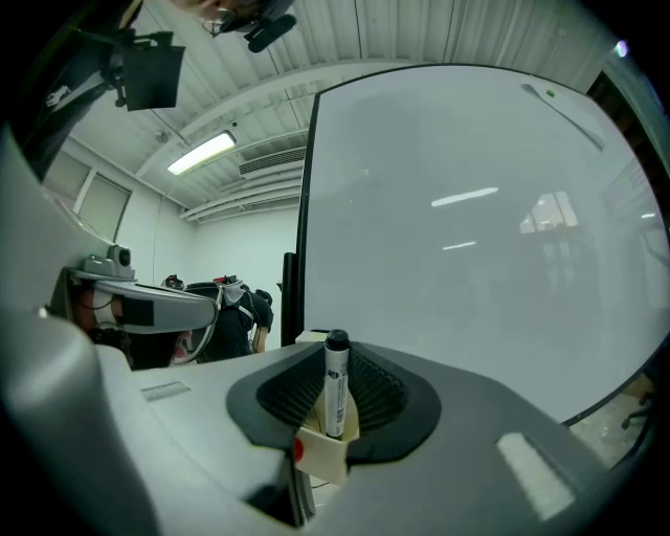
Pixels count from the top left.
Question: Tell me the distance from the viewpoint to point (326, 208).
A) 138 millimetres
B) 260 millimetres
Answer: B) 260 millimetres

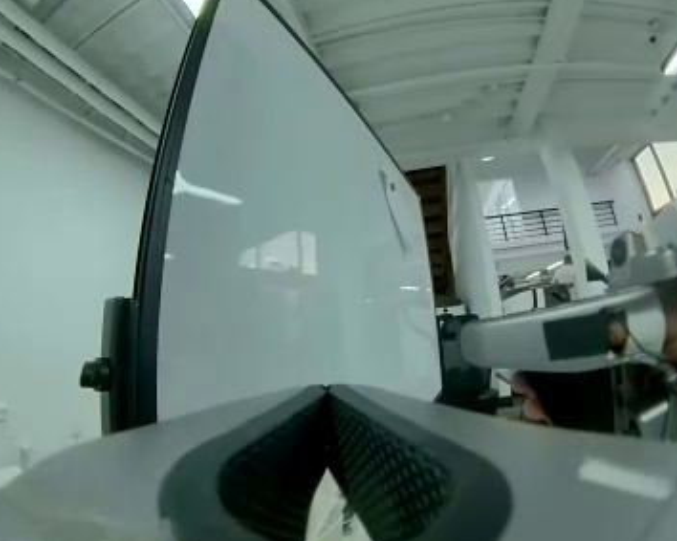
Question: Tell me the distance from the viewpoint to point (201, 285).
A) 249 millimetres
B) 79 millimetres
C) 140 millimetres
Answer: A) 249 millimetres

